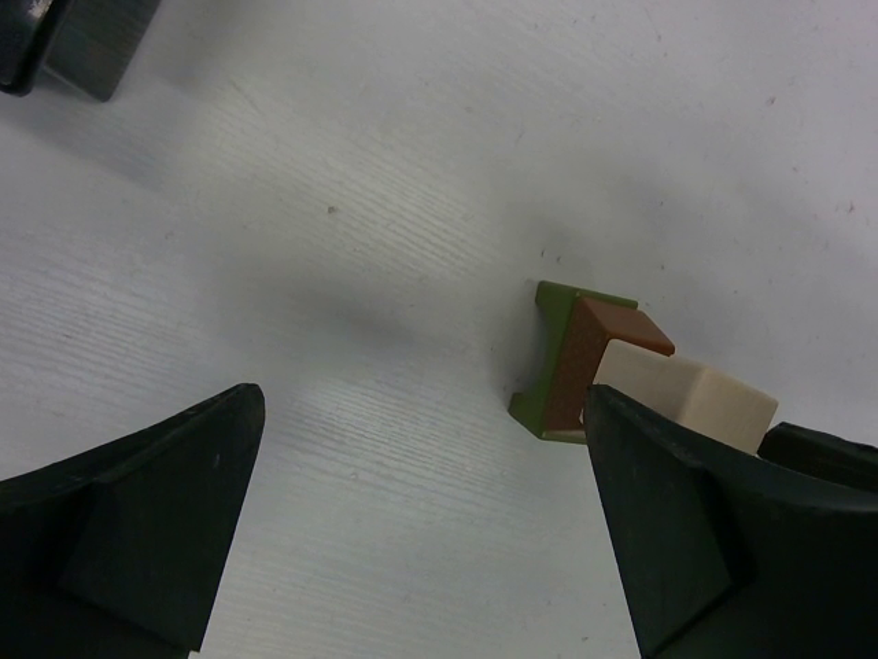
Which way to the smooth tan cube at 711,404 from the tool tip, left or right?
right
